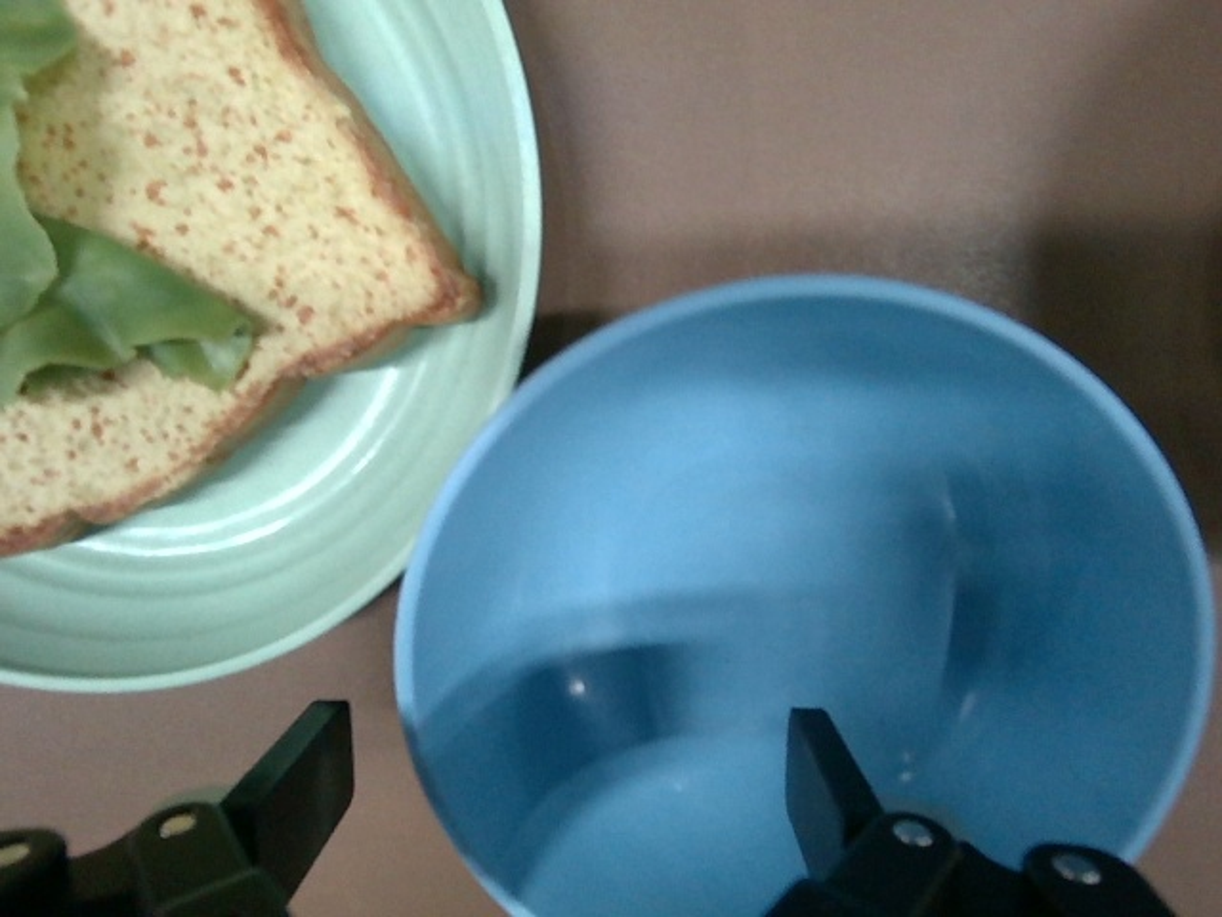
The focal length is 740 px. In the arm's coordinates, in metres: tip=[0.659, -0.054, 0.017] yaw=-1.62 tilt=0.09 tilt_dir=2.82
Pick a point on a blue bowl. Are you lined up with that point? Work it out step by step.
Blue bowl: pixel (802, 480)
Going straight down, the gripper lands at: (570, 746)
Offset right in the image ≈ 0.053 m
Offset up in the image ≈ 0.057 m
Image right, in the arm's axes = (cos(yaw), sin(yaw)) = (cos(-1.62), sin(-1.62)) = (-0.049, -0.999)
Image up, in the arm's axes = (-sin(yaw), cos(yaw)) = (0.999, -0.049)
Move = offset right × image right + offset up × image up = 0.053 × (-0.049, -0.999) + 0.057 × (0.999, -0.049) = (0.054, -0.056) m
New position = tip + move = (0.659, -0.054) + (0.054, -0.056) = (0.713, -0.110) m
Length of the move = √(0.054² + (-0.056)²) = 0.078 m
Lined up (within 0.02 m)? 0.078 ≥ 0.02, so no
